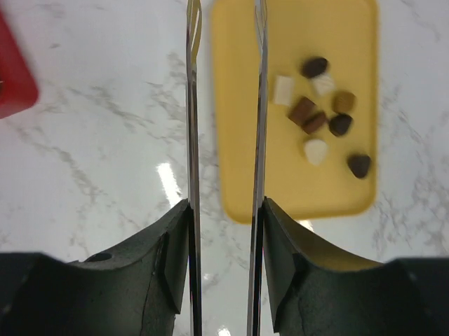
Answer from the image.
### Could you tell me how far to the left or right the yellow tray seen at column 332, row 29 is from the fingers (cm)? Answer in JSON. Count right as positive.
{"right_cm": 14.1}

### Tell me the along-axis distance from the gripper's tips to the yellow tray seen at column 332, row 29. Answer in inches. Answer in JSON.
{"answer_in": 11.6}

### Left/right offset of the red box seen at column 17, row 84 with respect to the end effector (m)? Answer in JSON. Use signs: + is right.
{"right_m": -0.244}

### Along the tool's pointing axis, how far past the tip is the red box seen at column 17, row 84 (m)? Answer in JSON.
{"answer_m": 0.198}

